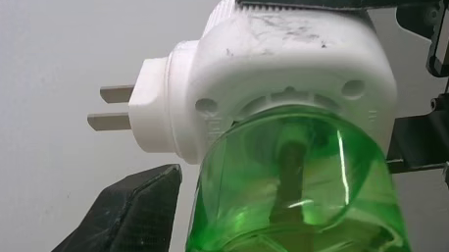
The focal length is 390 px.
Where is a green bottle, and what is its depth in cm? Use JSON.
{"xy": [298, 240], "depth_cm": 7.4}
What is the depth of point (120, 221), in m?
0.069
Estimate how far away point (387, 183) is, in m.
0.080
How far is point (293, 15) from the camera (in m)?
0.091
